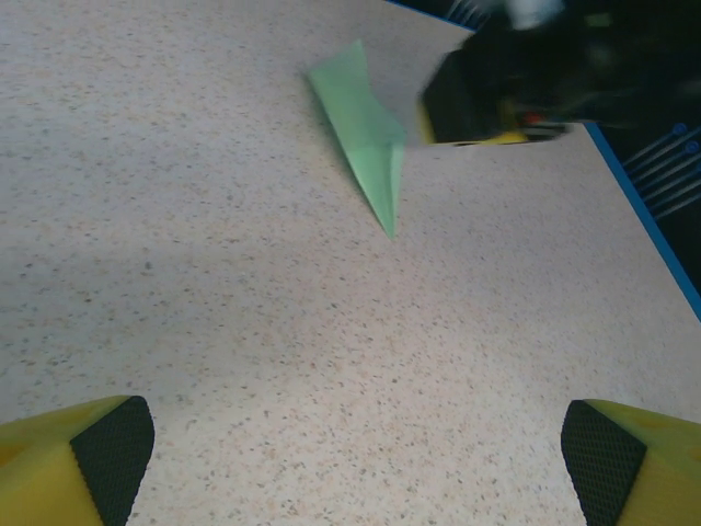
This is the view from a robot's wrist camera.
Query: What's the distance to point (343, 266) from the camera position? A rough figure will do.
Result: 14in.
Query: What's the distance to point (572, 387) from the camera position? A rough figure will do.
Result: 16in.
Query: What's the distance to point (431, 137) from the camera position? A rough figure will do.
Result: 12in.
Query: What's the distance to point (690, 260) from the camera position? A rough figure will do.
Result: 27in.
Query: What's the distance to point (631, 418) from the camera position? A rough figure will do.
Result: 3in.
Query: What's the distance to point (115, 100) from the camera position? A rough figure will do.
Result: 13in.
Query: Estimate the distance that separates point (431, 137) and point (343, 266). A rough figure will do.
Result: 5in.
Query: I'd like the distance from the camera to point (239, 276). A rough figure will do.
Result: 12in.
